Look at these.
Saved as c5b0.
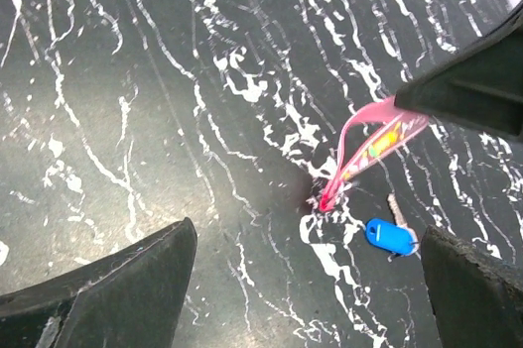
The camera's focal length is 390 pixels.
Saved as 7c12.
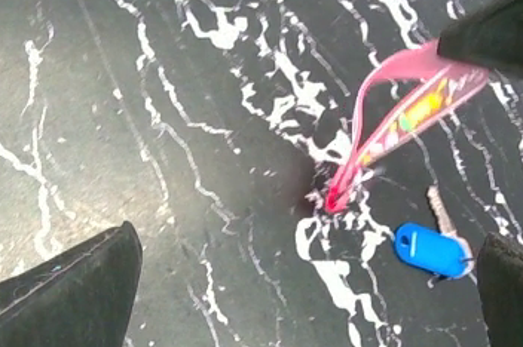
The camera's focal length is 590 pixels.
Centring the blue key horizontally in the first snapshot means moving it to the left.
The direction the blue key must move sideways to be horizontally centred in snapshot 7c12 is left.
